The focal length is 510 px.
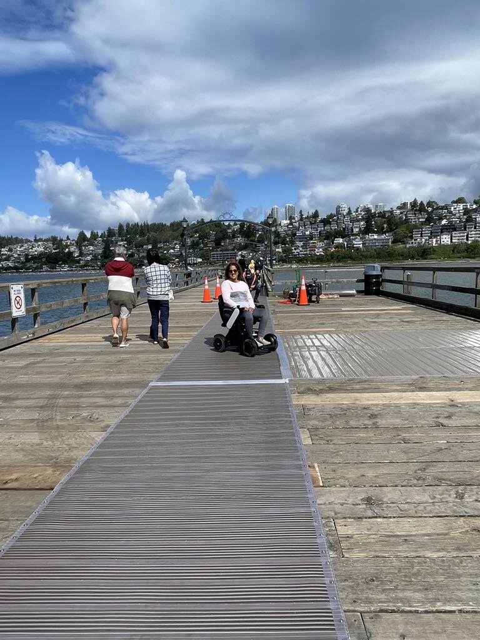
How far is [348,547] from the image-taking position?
2.43 metres

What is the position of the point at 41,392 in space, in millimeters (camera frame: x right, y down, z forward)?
(-2123, 779, 5477)

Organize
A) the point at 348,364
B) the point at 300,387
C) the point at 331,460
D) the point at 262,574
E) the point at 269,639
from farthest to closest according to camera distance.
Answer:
the point at 348,364, the point at 300,387, the point at 331,460, the point at 262,574, the point at 269,639

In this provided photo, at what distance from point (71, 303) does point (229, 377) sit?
628cm

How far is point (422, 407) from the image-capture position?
454cm

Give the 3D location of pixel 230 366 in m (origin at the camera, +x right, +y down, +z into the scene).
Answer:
(-0.11, 0.58, 6.41)

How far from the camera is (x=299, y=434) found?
3.87 metres

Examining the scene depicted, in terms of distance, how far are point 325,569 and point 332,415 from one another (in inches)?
86.7

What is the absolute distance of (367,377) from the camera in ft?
18.5

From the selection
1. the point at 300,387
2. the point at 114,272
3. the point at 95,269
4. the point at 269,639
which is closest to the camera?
the point at 269,639

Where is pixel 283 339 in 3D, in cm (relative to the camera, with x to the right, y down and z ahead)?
(73, 33, 866)

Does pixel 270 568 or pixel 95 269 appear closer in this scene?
pixel 270 568

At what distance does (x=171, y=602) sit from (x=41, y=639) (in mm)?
487

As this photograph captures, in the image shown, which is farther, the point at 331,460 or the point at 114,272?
the point at 114,272

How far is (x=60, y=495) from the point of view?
3020 millimetres

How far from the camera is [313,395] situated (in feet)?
16.6

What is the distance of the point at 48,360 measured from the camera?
7.29 metres

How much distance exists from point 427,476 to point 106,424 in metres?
2.59

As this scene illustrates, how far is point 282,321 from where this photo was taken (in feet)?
37.2

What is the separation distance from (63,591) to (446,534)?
5.90 ft

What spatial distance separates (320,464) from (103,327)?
843 cm

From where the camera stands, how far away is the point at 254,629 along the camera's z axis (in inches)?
75.7

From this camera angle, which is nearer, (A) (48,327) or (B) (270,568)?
(B) (270,568)
